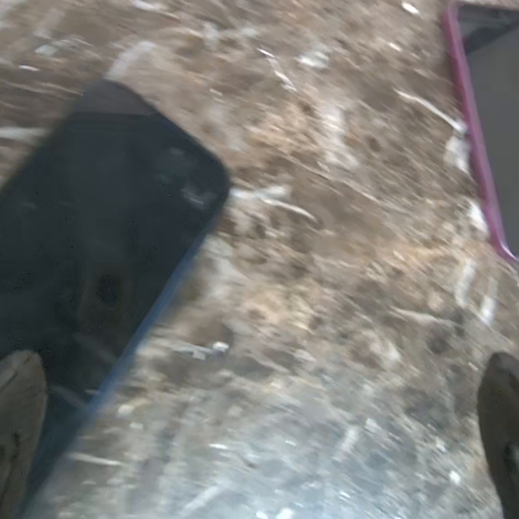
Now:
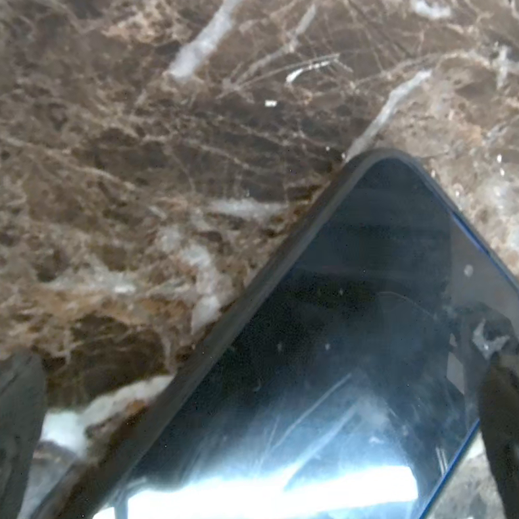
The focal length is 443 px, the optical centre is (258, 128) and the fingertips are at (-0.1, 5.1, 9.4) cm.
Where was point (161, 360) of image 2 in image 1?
out of view
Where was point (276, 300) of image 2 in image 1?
[28, 176]
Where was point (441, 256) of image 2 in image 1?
[153, 144]
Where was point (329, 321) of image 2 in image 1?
[69, 189]
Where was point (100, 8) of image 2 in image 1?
out of view
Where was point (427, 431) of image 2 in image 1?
[153, 257]
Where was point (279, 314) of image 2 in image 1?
[29, 185]
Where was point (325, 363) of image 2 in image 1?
[68, 215]
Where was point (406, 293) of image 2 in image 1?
[128, 169]
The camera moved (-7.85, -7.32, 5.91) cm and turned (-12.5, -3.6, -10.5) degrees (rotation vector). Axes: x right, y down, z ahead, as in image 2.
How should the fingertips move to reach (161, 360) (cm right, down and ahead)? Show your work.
In image 1: out of view, so can't triangulate
Estimated depth ≈ 10.7 cm
Right of the camera ≈ -2.4 cm
Down from the camera ≈ 5.3 cm
Offset = (right, down, depth) - fingertips = (-2.4, 5.3, 10.7) - (-0.1, 5.1, 9.4) = (-2.3, 0.2, 1.3) cm
Between the fingers? maybe
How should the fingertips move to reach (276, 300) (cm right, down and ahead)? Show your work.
In image 1: (28, 176)
Lens distortion: small
With the camera's turn undone = (28, 176) rotated by (12.5, 3.6, 10.5) degrees = (64, 40)
Disparity in y = 40 - 300 = -260 px
Pixels from centre = 40 - 128 = -88 px
Depth = (focal length · move down - pixels from centre · move ahead) / disparity = (443 · (-7.32) - (-88) · 5.91) / (-260) = (-3242.76 - (-520.08)) / (-260) = -2722.68 / (-260) = 10.5 cm
Right of the camera ≈ 0.4 cm
Down from the camera ≈ 3.8 cm
Offset = (right, down, depth) - fingertips = (0.4, 3.8, 10.5) - (-0.1, 5.1, 9.4) = (0.5, -1.3, 1.1) cm
Between the fingers? no
